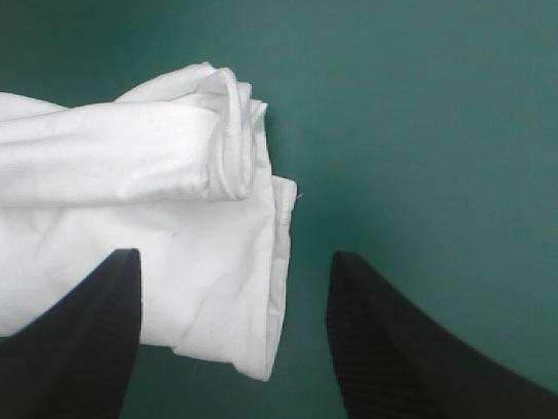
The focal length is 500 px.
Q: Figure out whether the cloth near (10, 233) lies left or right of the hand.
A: Left.
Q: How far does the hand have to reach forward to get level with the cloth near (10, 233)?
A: Approximately 165 mm.
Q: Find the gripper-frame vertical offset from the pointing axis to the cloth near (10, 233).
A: Down: 79 mm.
